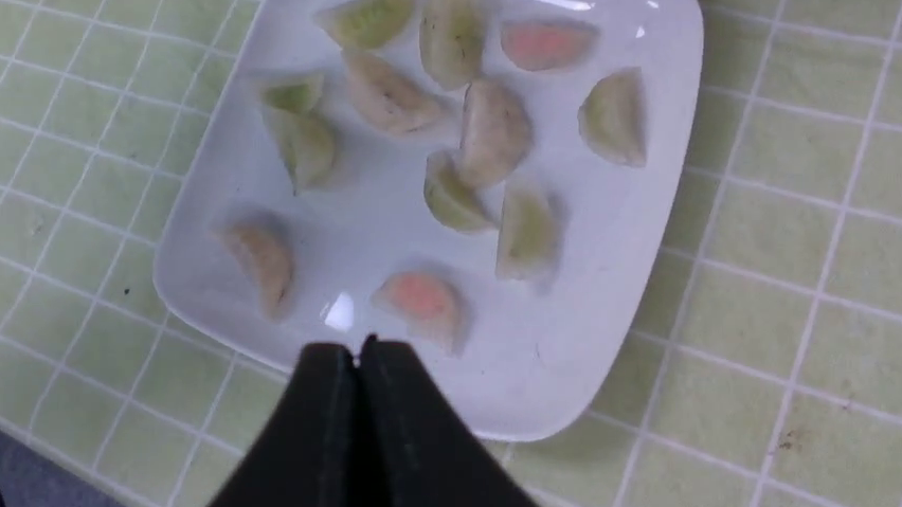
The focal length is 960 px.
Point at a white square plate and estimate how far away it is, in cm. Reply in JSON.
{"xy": [521, 379], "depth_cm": 43.0}
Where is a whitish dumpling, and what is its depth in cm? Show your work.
Position in the image: (615, 107)
Opposite edges: (610, 75), (613, 162)
Size in the image = sqrt((613 - 610)^2 + (162 - 75)^2) = 87 px
Physical size ≈ 4.2 cm
Depth = focal length * physical size / size in the image = 960 * 4.2 / 87 = 46.3 cm
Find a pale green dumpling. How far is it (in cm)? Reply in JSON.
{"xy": [366, 19], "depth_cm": 50.8}
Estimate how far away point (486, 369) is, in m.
0.438
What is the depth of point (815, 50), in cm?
43.8
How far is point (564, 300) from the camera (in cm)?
43.6
